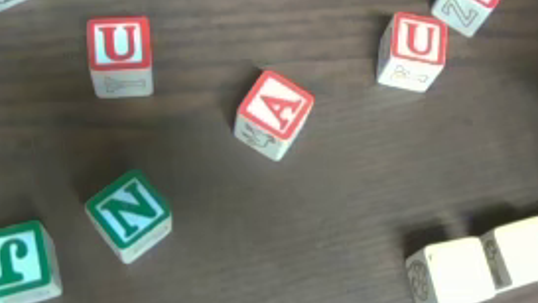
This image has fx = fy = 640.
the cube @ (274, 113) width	31 mm
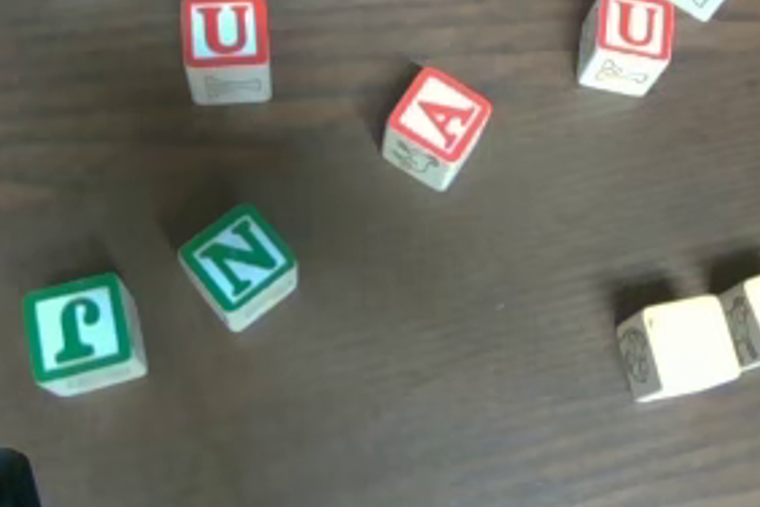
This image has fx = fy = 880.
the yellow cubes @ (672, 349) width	38 mm
